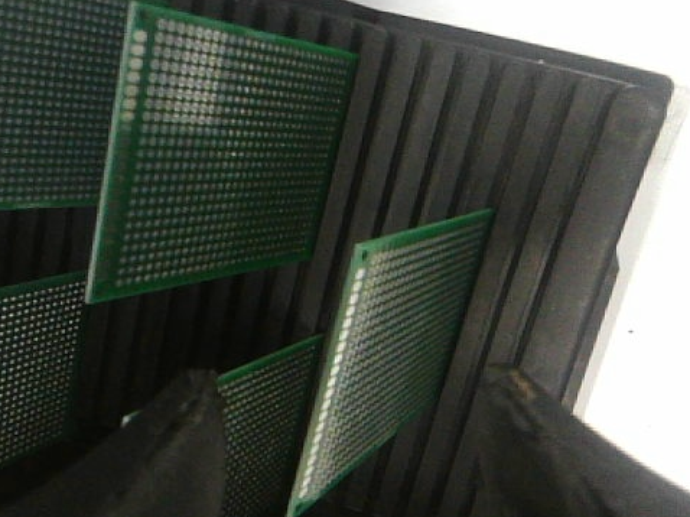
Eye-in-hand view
What's the depth to pixel (3, 419)?
A) 21.0 cm B) 10.5 cm
A) 21.0 cm
Where along the depth axis is the green perforated circuit board at pixel (390, 357), counting from the camera?
A) 16.4 cm B) 7.6 cm C) 77.5 cm D) 35.7 cm
A) 16.4 cm
What's the camera depth reading for the black slotted rack at pixel (484, 126)?
A) 19.1 cm B) 41.1 cm C) 60.3 cm D) 28.1 cm
A) 19.1 cm
Estimate how far from the lens pixel (361, 81) is.
A) 19.3 cm B) 29.7 cm
A) 19.3 cm
Estimate how far from the lens pixel (328, 390) is.
A) 53.5 cm B) 105.3 cm C) 27.2 cm D) 13.8 cm
D) 13.8 cm
Roughly how far is the black slotted rack at pixel (484, 126) from the green perforated circuit board at pixel (390, 357) in the actual scene?
A) 7.0 cm B) 13.7 cm C) 3.6 cm D) 26.7 cm
A) 7.0 cm
What depth would a depth sensor at the camera report for pixel (134, 55)?
A) 13.3 cm B) 6.8 cm
A) 13.3 cm
